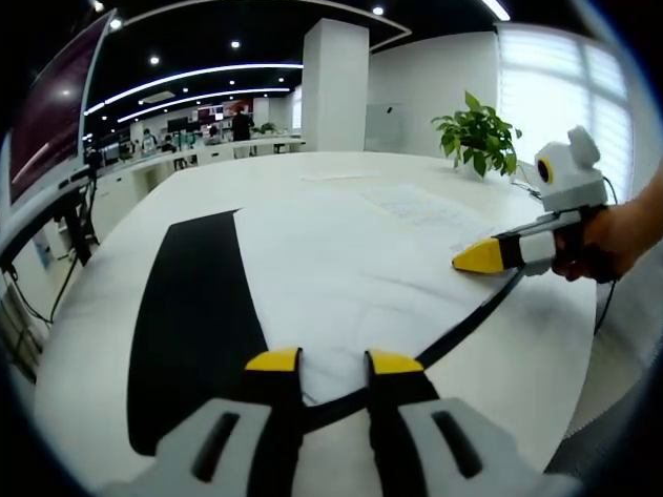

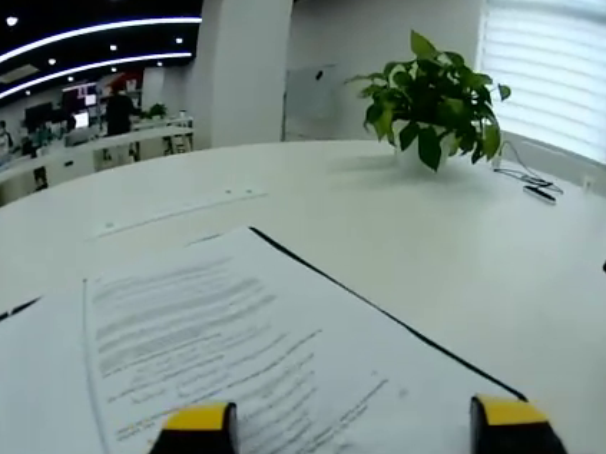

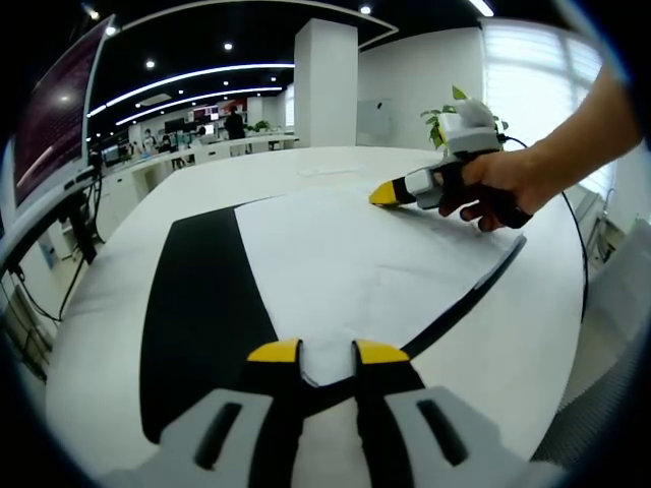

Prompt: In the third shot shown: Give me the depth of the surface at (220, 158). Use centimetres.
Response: 190.1

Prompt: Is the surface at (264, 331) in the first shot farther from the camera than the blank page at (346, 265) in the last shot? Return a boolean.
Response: False

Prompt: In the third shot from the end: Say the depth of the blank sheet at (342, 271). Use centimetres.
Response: 18.9

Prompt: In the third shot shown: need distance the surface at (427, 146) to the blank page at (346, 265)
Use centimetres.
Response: 299.7

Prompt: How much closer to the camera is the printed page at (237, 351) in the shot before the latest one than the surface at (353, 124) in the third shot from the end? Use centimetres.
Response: 251.3

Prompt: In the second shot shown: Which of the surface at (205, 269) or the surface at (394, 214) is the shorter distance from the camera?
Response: surface at (205, 269)

